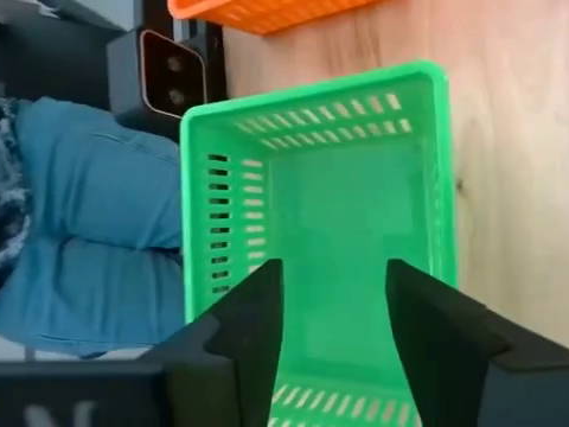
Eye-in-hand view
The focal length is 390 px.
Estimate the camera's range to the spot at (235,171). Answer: Around 203 millimeters.
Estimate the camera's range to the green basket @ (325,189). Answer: Around 206 millimeters.
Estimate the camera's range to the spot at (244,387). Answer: Around 61 millimeters.
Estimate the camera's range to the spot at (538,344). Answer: Around 58 millimeters.
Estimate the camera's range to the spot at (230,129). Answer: Around 190 millimeters.
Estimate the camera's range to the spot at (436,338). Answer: Around 73 millimeters.
